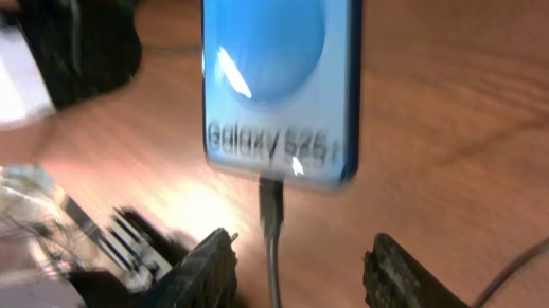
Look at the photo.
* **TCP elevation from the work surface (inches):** 10.3
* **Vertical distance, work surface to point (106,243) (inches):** 0.8
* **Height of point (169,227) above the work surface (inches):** 0.0
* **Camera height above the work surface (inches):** 13.7
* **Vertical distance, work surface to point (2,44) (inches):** 11.1
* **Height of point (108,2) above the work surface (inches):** 9.5
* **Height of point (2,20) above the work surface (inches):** 11.2
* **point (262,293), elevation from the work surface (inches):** 0.0
